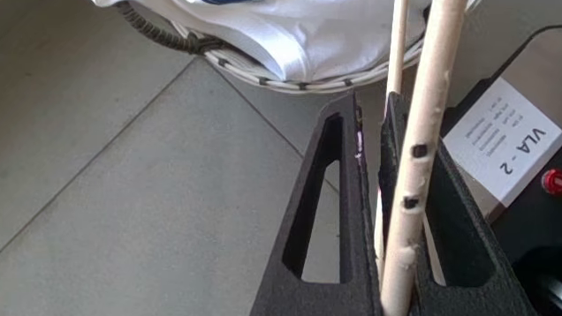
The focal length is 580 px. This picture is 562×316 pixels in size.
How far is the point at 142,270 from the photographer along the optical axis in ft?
2.87

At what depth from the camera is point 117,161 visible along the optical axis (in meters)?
0.89

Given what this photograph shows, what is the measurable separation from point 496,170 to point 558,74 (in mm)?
123

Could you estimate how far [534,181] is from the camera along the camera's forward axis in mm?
591

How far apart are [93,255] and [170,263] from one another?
11.7 centimetres

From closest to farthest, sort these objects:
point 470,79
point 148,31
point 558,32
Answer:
point 148,31 → point 558,32 → point 470,79

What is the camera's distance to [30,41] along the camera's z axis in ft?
2.95

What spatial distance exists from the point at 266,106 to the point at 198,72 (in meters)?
0.12

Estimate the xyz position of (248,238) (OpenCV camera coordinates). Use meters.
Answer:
(-0.046, 0.118, 0.865)

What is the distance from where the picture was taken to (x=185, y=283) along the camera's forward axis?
34.25 inches

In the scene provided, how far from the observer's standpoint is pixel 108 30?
89.4cm

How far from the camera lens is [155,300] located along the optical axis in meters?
0.87

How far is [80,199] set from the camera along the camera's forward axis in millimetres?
887

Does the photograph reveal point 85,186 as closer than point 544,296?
No

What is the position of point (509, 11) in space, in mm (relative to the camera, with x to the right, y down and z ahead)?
(344, -221, 842)

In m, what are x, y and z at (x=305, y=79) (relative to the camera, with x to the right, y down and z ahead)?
(0.023, -0.072, 0.529)

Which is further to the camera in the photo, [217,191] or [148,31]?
[217,191]

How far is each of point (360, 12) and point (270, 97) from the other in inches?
15.00

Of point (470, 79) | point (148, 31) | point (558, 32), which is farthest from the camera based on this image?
point (470, 79)

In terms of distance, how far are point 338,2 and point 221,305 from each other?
20.96 inches

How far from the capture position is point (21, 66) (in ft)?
2.95

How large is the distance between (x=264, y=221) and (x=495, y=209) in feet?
1.21

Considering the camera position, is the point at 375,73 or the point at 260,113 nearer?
the point at 375,73
